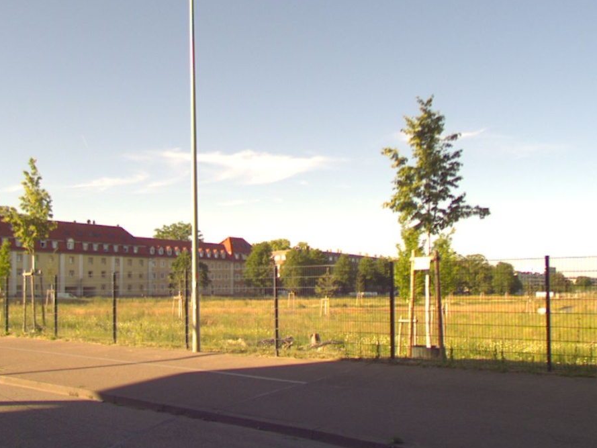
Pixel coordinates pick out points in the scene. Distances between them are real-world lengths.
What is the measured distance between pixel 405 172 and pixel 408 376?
452cm

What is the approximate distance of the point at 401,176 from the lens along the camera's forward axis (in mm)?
14028

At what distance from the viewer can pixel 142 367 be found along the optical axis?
41.0 ft

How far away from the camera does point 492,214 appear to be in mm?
12641

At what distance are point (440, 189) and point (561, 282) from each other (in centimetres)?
355

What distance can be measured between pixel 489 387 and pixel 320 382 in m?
2.48

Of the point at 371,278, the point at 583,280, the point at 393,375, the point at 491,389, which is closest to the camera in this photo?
the point at 491,389

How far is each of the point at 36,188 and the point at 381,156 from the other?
1314 centimetres

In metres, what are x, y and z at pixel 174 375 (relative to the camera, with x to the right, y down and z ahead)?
(-2.16, 2.57, 11.47)

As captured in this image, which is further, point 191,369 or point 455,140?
point 455,140

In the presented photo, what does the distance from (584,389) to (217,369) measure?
232 inches

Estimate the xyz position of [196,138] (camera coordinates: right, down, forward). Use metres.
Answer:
(-2.26, -1.83, 14.71)

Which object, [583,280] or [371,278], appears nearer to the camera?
[583,280]

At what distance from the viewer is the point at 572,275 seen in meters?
10.4

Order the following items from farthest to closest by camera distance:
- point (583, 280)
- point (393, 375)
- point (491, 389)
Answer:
1. point (393, 375)
2. point (583, 280)
3. point (491, 389)

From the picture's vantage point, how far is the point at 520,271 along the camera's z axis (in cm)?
1069

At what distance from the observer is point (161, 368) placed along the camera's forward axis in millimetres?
12222

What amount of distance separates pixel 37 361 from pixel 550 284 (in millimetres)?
9899

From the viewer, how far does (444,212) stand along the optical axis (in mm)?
13385

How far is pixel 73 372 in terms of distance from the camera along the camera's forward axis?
1184cm

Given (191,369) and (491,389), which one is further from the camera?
(191,369)

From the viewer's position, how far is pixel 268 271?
13.4 meters

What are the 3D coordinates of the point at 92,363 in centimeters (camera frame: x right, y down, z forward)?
(-421, 275, 1313)
